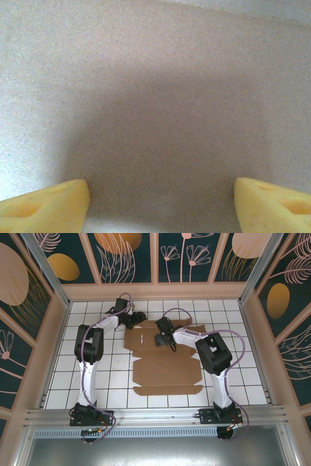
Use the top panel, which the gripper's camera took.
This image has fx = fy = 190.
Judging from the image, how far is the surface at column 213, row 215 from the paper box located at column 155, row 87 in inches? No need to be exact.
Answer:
Around 3in.
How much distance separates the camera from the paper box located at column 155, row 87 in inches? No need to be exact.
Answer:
It's 4in away.
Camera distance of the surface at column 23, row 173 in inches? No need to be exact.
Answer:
Somewhere near 4in.
